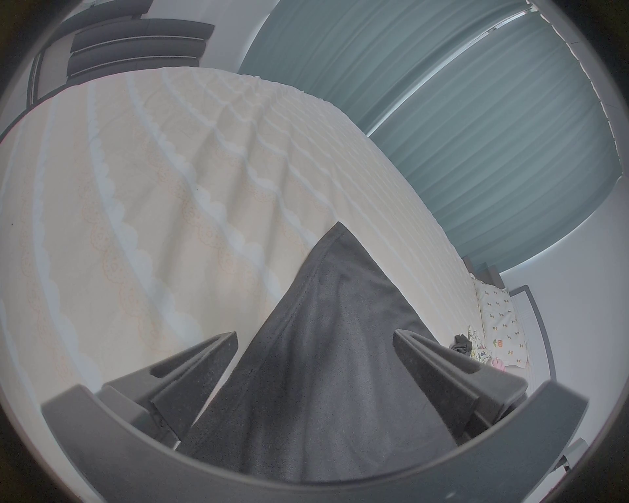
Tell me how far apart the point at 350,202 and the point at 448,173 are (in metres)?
1.318

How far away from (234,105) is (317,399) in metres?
0.443

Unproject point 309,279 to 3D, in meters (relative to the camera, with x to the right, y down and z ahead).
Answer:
(-0.004, 0.027, 0.164)

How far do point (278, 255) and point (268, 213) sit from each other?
0.048m

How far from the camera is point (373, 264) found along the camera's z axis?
9.20 inches

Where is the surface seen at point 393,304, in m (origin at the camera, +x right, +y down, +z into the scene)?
(0.112, 0.075, 0.221)

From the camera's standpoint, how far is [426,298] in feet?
1.055

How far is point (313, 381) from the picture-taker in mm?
113

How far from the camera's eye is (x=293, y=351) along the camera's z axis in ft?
0.380

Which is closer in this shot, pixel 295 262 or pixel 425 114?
pixel 295 262

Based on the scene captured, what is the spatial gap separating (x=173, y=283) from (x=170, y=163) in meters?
0.126

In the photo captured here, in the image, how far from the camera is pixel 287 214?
0.192 metres

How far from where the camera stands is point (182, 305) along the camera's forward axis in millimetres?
95

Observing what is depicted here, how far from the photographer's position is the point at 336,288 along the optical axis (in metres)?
0.178

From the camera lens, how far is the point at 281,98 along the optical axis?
39.7 centimetres

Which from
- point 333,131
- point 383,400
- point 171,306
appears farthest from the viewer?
point 333,131

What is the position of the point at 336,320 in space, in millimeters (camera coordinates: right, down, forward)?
(21, 66, 156)

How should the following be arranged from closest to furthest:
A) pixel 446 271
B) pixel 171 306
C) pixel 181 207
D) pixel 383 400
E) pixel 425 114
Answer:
1. pixel 171 306
2. pixel 181 207
3. pixel 383 400
4. pixel 446 271
5. pixel 425 114

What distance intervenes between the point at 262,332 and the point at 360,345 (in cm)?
10.1

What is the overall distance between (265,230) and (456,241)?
1762mm

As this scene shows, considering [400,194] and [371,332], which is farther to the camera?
[400,194]

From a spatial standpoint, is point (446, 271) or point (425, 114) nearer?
point (446, 271)

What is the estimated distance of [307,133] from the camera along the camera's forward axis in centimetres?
35.6
